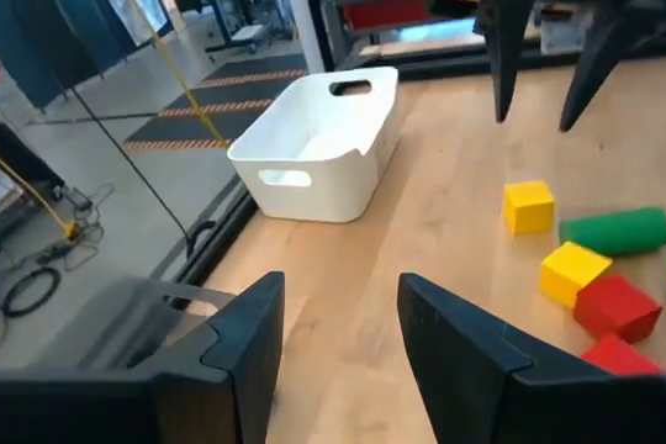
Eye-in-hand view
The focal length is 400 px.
Operator: What's the minimum gripper opening that fits around the yellow cube seen at x=574, y=264, in centimeters? A rough figure will do. Say it as you would aloud.
Robot: four centimetres
Operator: How far into the scene is the yellow cube seen at x=574, y=264, counting from the camera, in centimeters? A rough figure will do. Say it as you would aloud.
Robot: twenty-six centimetres
Operator: Give the depth of the green cylinder seen at x=620, y=233 relative to the camera. In centimeters, please. A rough figure will do. Say it as you would aloud.
Robot: twenty-eight centimetres
